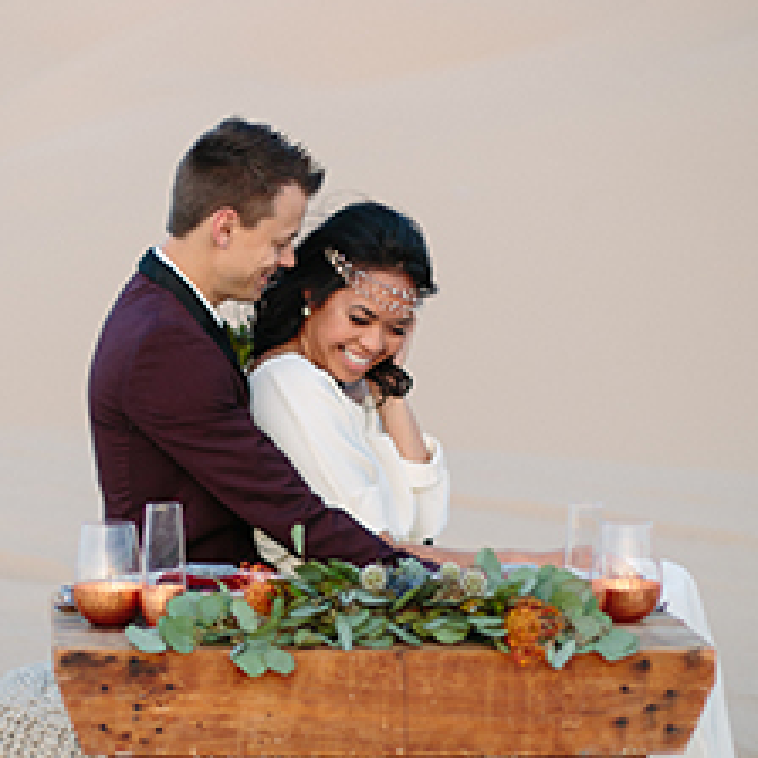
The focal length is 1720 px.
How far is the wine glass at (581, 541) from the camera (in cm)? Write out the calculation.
Edge pixels: (586, 504), (580, 575)
Physical span ≈ 13.2 cm
Span in pixels = √((586 − 580)² + (575 − 504)²) = 71 px
Distance from the camera = focal length × physical span / span in pixels = 1720 × 13.2 / 71 = 319.8 cm
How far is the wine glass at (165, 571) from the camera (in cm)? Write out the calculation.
Edge pixels: (156, 502), (155, 625)
Physical span ≈ 21.9 cm
Span in pixels = √((156 − 155)² + (625 − 502)²) = 123 px
Distance from the camera = focal length × physical span / span in pixels = 1720 × 21.9 / 123 = 306.2 cm
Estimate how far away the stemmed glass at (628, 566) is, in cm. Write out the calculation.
Edge pixels: (628, 522), (628, 623)
Physical span ≈ 18.3 cm
Span in pixels = 623 − 522 = 101 px
Distance from the camera = focal length × physical span / span in pixels = 1720 × 18.3 / 101 = 311.6 cm
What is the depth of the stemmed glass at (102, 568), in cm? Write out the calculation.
Edge pixels: (106, 522), (106, 628)
Physical span ≈ 18.6 cm
Span in pixels = 628 − 522 = 106 px
Distance from the camera = focal length × physical span / span in pixels = 1720 × 18.6 / 106 = 301.8 cm
